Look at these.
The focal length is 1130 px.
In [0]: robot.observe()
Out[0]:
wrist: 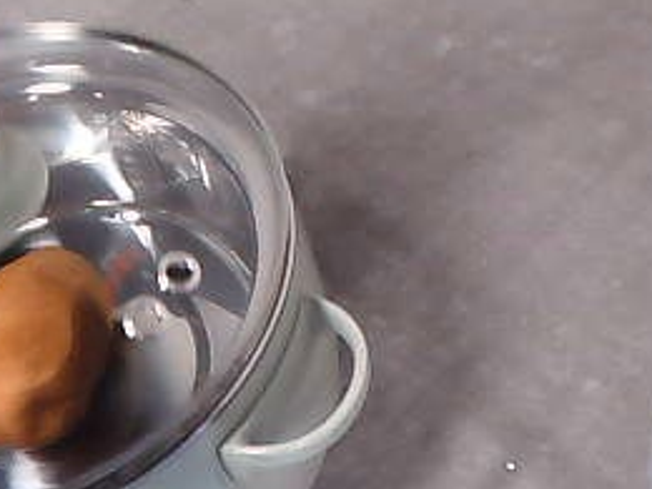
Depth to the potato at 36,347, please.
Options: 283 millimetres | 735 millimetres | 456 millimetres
456 millimetres
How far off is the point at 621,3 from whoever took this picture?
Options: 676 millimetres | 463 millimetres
676 millimetres
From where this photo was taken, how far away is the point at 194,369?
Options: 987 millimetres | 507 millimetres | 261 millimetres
507 millimetres
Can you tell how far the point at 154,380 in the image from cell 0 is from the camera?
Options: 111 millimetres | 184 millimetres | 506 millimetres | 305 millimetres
506 millimetres
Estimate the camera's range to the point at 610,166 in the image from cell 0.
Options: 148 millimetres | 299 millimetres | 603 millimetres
603 millimetres
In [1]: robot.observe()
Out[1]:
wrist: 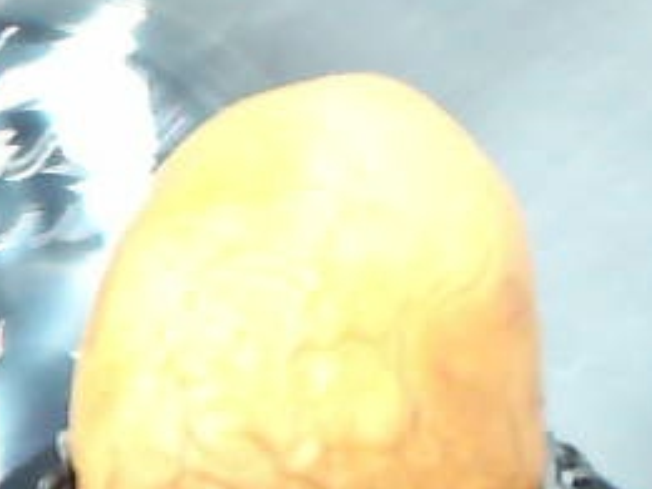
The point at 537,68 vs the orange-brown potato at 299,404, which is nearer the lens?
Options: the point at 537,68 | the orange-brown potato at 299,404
the orange-brown potato at 299,404
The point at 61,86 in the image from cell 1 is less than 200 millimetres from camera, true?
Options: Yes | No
No
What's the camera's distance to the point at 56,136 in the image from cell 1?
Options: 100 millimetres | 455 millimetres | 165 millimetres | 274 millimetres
455 millimetres
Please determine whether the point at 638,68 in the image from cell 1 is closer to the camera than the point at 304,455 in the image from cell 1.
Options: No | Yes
No
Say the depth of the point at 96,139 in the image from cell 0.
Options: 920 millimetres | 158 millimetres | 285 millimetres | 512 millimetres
512 millimetres
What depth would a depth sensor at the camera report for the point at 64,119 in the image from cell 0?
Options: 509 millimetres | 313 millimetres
509 millimetres
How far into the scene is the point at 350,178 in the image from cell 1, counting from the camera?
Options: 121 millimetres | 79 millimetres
121 millimetres
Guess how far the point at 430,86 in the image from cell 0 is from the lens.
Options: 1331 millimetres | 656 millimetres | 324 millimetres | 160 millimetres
656 millimetres
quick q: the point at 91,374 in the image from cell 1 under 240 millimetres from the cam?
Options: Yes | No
Yes
